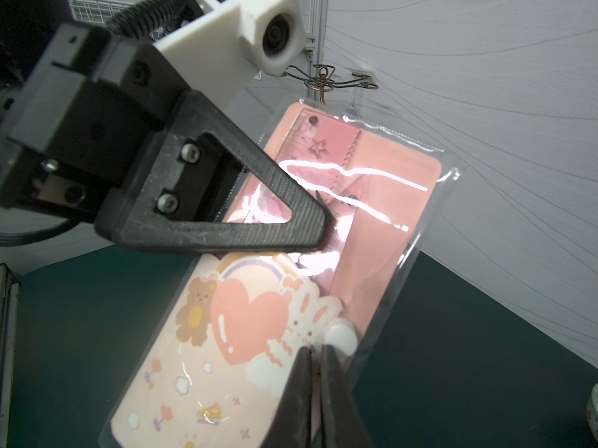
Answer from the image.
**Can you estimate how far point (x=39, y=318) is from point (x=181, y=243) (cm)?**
around 52.7 cm

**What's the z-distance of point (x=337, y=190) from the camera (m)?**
around 0.113 m

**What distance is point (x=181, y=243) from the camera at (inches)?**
around 3.9 in

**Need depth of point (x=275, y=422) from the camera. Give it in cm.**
around 6.5 cm

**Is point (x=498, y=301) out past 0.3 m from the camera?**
yep

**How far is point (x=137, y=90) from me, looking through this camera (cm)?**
around 9.0 cm

